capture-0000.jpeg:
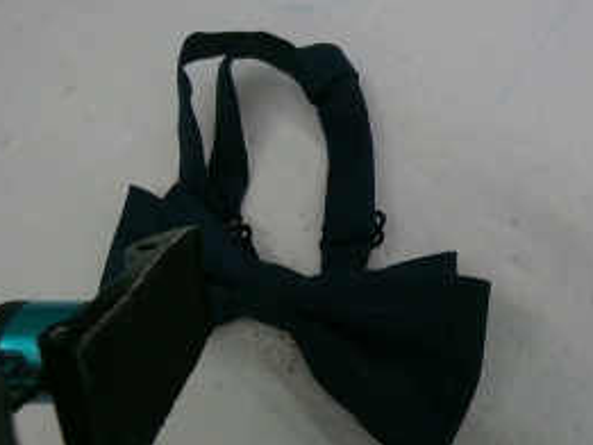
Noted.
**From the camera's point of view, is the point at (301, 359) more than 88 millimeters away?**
yes

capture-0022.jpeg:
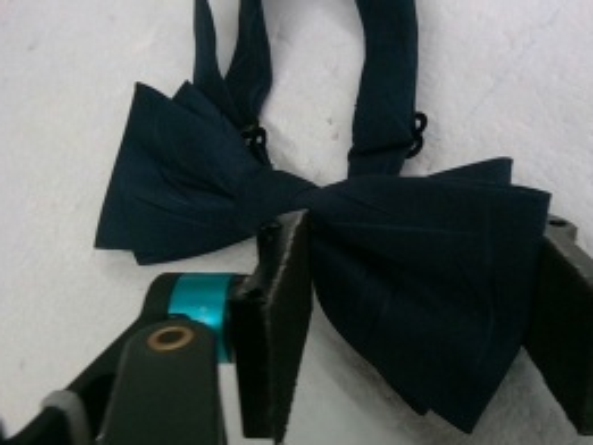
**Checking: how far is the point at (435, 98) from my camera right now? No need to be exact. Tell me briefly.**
I'd say 127 millimeters.

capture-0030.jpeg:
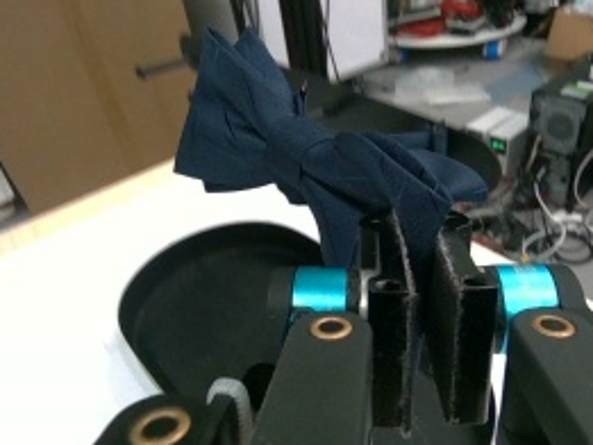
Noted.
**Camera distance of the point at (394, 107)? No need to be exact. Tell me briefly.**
It's roughly 193 millimeters from the lens.

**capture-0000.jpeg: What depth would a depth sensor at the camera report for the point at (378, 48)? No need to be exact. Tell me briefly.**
184 millimeters from the camera.

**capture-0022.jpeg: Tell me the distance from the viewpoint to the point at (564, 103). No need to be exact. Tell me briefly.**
Its depth is about 113 millimeters.

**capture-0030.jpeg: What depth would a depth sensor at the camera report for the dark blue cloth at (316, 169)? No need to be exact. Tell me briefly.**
It's 139 millimeters away.

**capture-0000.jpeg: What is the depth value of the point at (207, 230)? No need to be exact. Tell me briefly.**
147 millimeters, roughly.

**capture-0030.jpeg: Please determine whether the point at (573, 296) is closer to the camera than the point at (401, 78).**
yes

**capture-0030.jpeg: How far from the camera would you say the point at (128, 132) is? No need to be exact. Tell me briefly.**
I'd say 1930 millimeters.

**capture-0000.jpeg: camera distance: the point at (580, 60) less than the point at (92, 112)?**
yes

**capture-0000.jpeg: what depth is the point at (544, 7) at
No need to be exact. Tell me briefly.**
Depth: 172 millimeters.

